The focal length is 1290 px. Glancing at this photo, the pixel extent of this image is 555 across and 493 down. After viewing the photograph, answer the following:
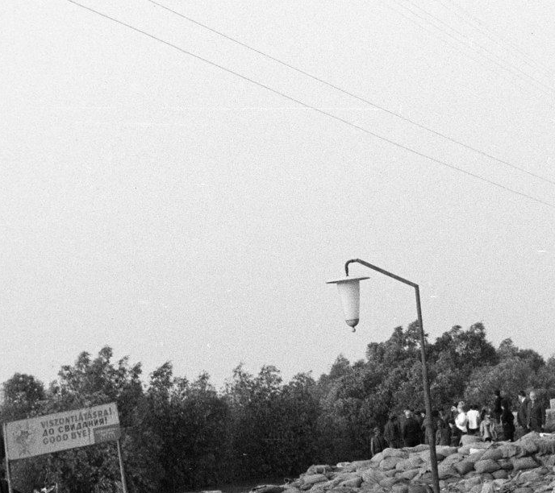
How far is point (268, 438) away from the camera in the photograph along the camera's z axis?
146 feet

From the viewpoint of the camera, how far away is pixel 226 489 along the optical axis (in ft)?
126

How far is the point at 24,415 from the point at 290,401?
33.3ft

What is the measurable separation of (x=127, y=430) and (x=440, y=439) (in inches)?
517

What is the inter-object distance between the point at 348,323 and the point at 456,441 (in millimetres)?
15732

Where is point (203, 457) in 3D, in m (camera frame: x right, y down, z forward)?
(-2.32, 6.65, 40.88)

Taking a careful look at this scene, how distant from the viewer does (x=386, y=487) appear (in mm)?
20964

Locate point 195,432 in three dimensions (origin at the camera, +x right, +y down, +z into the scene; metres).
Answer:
(-2.56, 5.87, 40.76)

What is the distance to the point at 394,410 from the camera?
49.7 meters

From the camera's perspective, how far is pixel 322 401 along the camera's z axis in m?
53.3

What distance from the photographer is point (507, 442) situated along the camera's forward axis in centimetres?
2233

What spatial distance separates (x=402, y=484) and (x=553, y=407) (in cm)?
734

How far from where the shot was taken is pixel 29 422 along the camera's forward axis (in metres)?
14.9

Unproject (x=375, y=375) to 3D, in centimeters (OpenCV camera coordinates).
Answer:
(403, 531, 5289)

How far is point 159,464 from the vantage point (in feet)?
130

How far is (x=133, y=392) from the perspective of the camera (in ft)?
131
